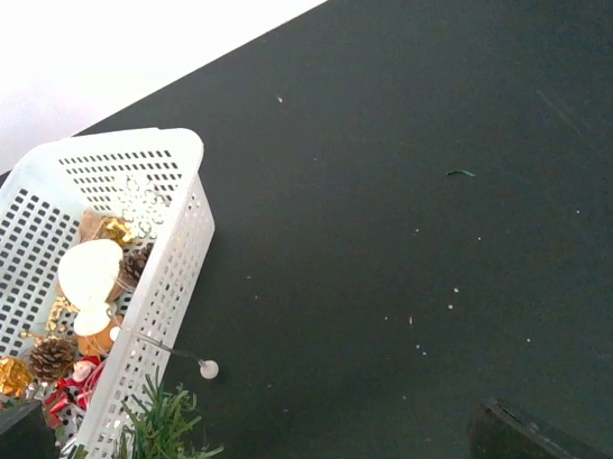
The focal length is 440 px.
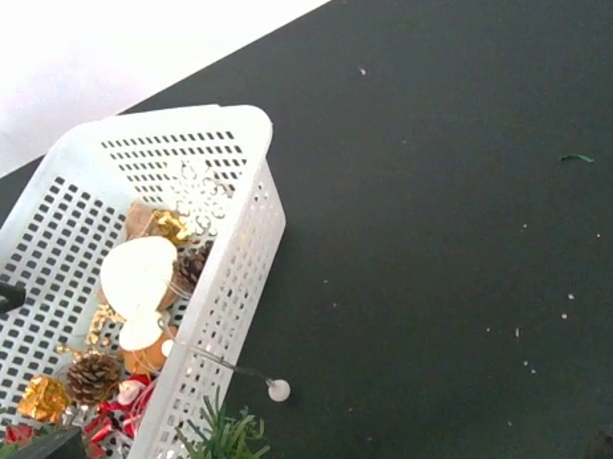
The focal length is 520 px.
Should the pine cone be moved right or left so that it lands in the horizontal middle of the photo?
Right.

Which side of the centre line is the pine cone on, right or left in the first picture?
Left.

